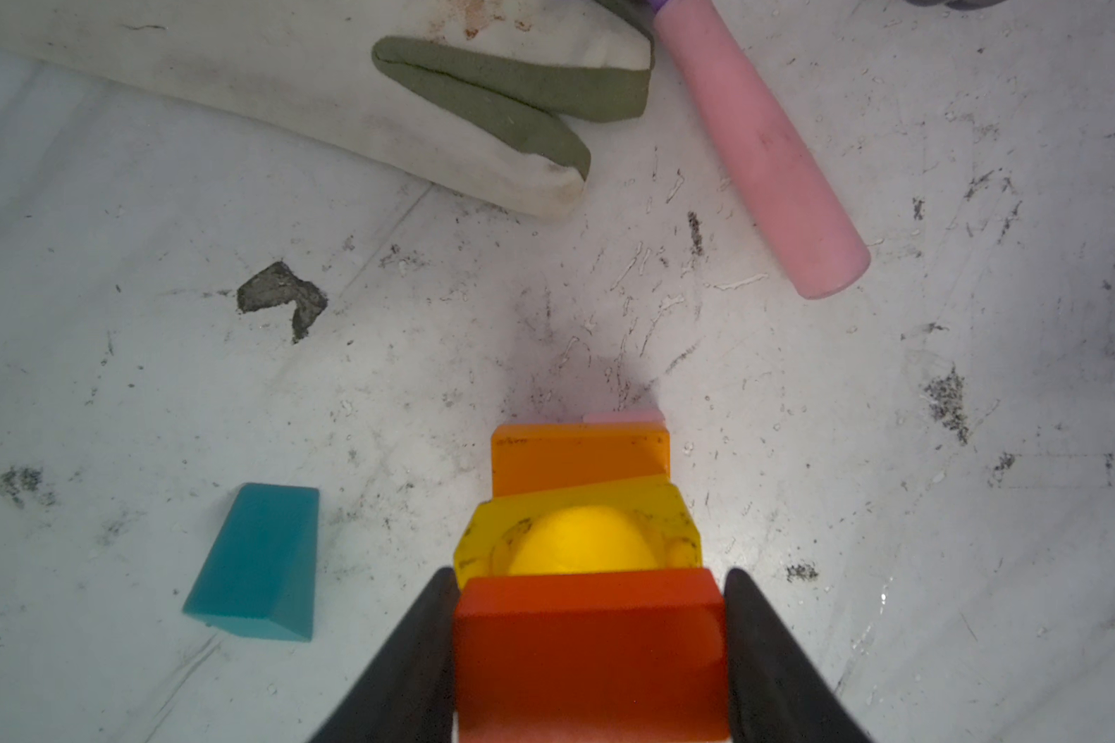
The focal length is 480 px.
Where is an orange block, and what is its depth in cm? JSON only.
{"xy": [580, 456], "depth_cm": 15.3}
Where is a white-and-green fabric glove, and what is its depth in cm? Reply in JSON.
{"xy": [298, 51], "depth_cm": 16.1}
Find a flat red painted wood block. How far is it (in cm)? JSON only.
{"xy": [590, 660], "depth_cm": 7.5}
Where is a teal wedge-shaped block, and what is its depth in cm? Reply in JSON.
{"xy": [256, 565], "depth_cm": 16.5}
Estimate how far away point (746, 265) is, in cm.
17.9
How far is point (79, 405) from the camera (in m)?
0.178
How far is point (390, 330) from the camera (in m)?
0.178
